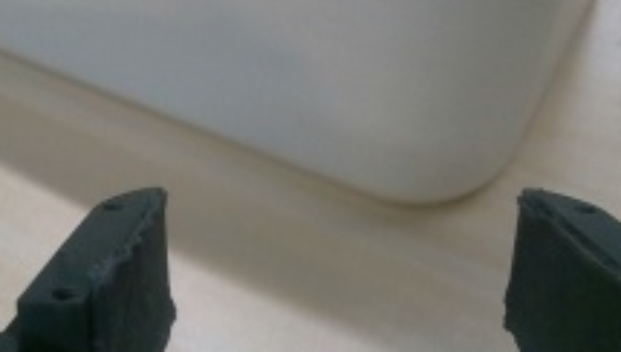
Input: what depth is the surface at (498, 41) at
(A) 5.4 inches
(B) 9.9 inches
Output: (A) 5.4 inches
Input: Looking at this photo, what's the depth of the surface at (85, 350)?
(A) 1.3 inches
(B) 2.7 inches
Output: (B) 2.7 inches
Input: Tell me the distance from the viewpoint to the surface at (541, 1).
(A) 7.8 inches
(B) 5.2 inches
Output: (B) 5.2 inches
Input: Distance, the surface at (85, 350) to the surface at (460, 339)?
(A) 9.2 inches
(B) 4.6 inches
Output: (B) 4.6 inches
